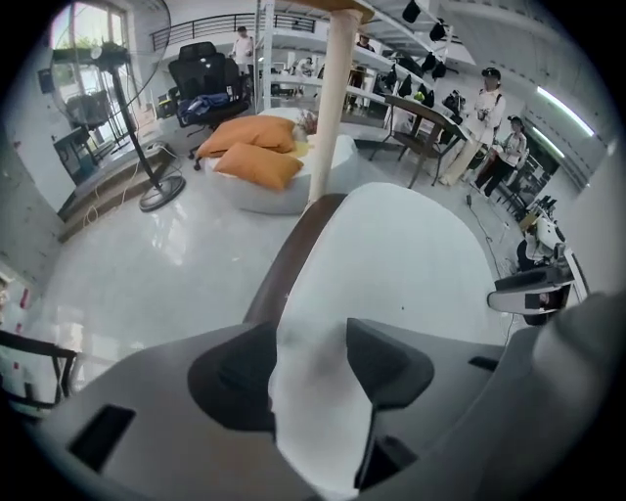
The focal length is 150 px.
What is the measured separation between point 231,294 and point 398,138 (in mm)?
1860

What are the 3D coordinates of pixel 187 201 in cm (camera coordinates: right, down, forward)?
(-87.3, -31.8, 84.1)

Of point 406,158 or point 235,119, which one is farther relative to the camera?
point 406,158

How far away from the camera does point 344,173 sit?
724 mm

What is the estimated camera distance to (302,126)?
2.710ft

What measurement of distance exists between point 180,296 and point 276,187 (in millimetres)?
628

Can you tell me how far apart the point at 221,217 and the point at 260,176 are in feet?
1.299

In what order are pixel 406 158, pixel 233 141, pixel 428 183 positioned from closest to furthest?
1. pixel 233 141
2. pixel 428 183
3. pixel 406 158

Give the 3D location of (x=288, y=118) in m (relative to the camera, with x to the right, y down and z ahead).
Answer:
(-0.166, -0.905, 0.856)

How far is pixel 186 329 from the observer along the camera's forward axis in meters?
0.437

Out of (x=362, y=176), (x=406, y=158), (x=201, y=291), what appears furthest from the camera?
(x=406, y=158)

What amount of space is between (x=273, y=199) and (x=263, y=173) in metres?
0.146

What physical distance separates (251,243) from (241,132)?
62.4cm

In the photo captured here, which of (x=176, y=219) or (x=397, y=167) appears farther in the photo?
(x=397, y=167)

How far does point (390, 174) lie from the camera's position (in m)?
1.336

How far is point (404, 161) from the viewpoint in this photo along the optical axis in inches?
66.09

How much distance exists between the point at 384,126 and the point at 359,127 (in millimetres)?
919

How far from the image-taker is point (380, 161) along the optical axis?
1.498 meters

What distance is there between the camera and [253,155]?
0.574 meters

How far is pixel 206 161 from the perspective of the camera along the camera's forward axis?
2.261 feet

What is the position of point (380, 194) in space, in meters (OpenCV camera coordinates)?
(0.077, -0.059, 0.154)

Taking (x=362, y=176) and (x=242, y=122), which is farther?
(x=362, y=176)

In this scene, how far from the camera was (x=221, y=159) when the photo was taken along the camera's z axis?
572 millimetres
